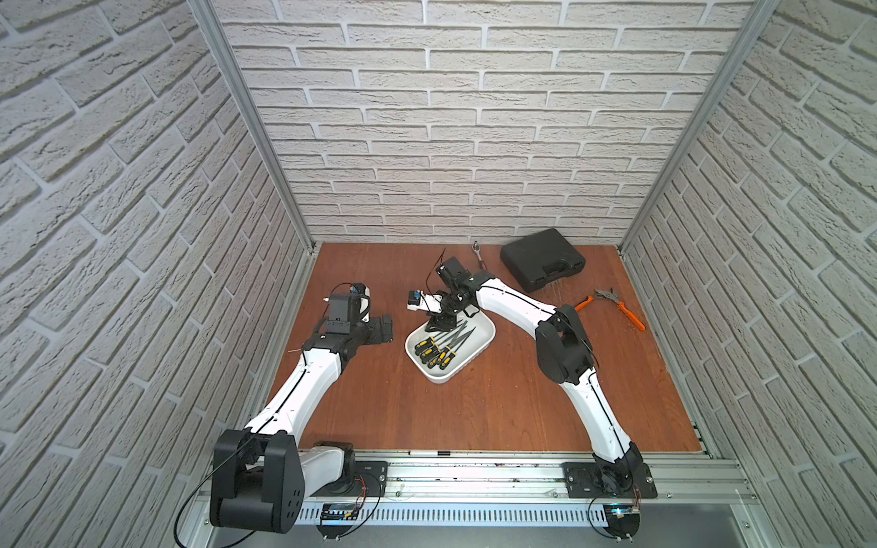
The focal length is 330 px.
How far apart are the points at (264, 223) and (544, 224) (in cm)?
92.4
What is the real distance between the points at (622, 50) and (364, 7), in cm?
59.9
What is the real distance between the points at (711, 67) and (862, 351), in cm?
69.1
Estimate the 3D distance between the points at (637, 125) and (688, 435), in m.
0.828
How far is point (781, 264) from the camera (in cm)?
66.9
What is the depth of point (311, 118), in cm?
90.6
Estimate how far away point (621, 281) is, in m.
1.139
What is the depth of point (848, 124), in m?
0.554
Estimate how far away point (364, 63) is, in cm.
80.3
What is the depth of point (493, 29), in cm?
75.0
